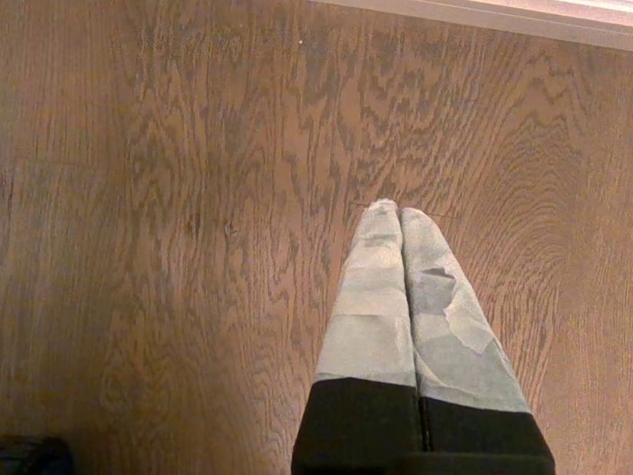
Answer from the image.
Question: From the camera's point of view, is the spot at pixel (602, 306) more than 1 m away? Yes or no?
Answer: no

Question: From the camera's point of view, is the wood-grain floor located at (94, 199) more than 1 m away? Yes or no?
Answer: no

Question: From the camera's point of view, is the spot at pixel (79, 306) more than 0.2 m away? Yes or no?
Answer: yes

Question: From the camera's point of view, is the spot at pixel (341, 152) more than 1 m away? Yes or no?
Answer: no

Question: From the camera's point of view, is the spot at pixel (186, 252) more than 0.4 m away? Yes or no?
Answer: yes

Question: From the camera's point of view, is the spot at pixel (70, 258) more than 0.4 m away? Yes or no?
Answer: yes

